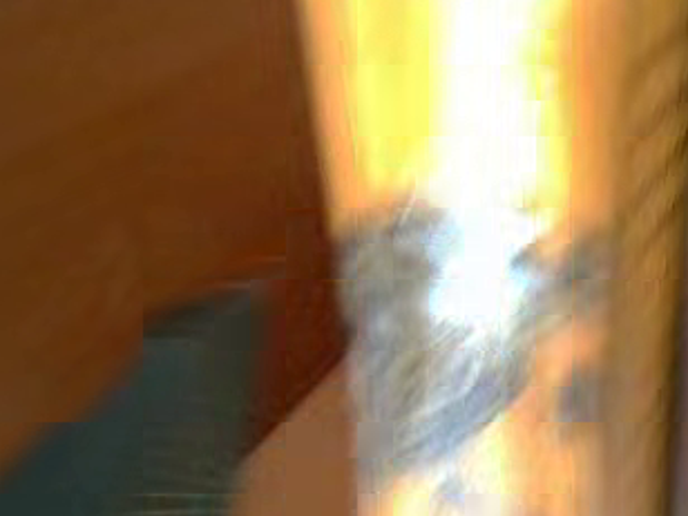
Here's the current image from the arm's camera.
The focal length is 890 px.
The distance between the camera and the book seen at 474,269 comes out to 79 millimetres.
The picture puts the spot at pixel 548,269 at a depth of 77 millimetres.
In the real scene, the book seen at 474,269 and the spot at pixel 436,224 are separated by 5 millimetres, point to point.
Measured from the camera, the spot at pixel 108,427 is 76 millimetres away.
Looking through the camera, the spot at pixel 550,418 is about 83 millimetres away.
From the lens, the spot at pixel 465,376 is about 83 millimetres away.
